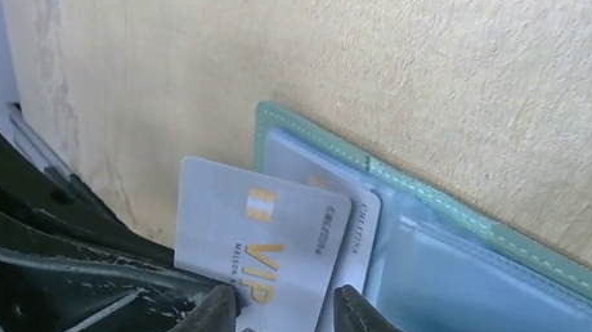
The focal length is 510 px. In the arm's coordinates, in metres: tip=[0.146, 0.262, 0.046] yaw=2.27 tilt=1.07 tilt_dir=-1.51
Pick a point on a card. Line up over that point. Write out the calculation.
Card: at (260, 233)
Going straight down, the gripper lands at: (352, 273)
Error right in the picture ~ -0.020 m
Error up in the picture ~ 0.013 m
Picture right, in the arm's axes = (cos(yaw), sin(yaw)) = (cos(2.27), sin(2.27)) = (-0.644, 0.765)
Picture up, in the arm's axes = (-sin(yaw), cos(yaw)) = (-0.765, -0.644)
Move = error right * picture right + error up * picture up = -0.020 * (-0.644, 0.765) + 0.013 * (-0.765, -0.644) = (0.003, -0.024) m
Goal = tip + move = (0.146, 0.262) + (0.003, -0.024) = (0.149, 0.238) m
Length of the move = sqrt(0.003**2 + (-0.024)**2) = 0.024 m
Lined up to begin with (within 0.02 m)? 0.024 >= 0.02, so no
